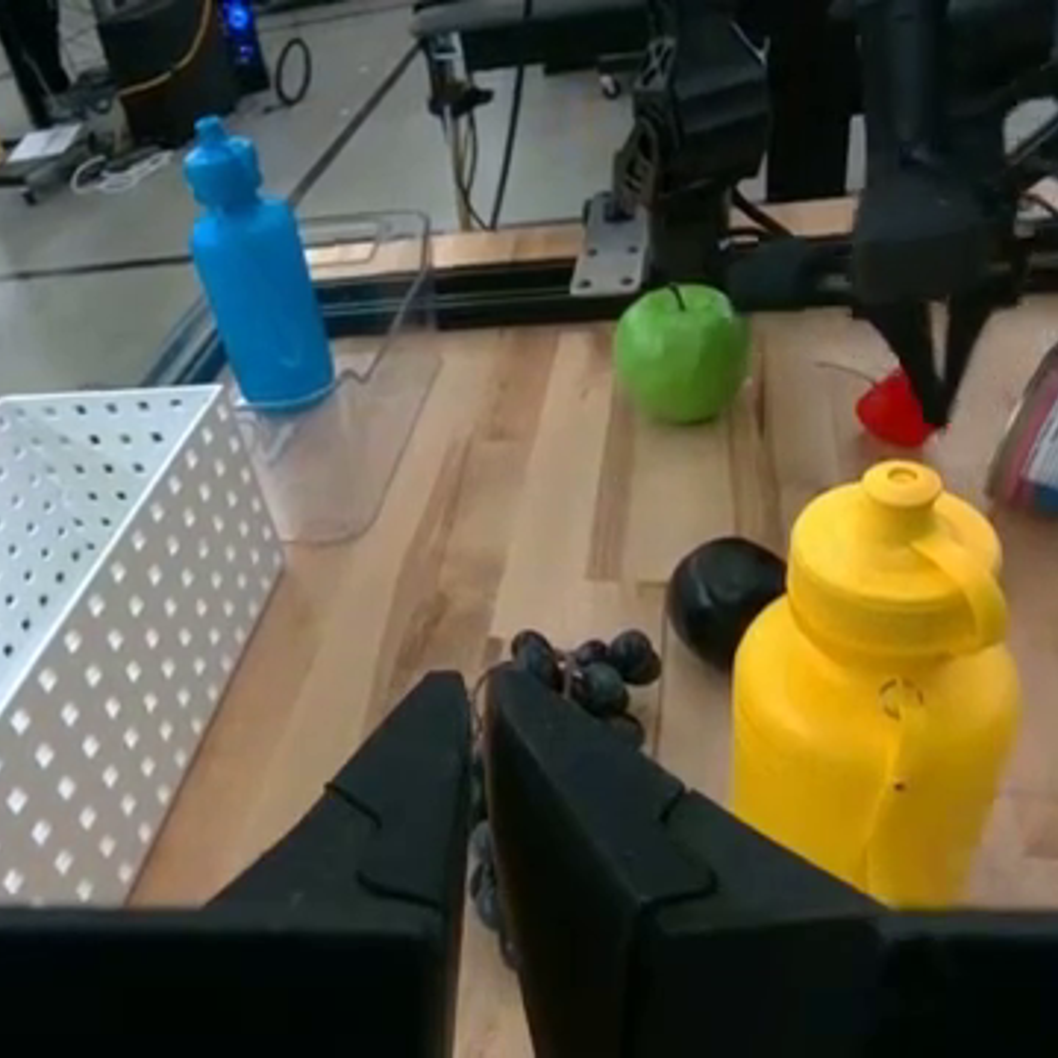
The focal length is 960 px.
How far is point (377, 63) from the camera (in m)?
4.717
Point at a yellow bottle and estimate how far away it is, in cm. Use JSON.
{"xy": [874, 671], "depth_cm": 23.8}
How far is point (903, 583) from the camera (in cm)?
22.0
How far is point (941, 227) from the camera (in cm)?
39.1
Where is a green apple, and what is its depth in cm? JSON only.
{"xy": [680, 327], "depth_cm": 55.0}
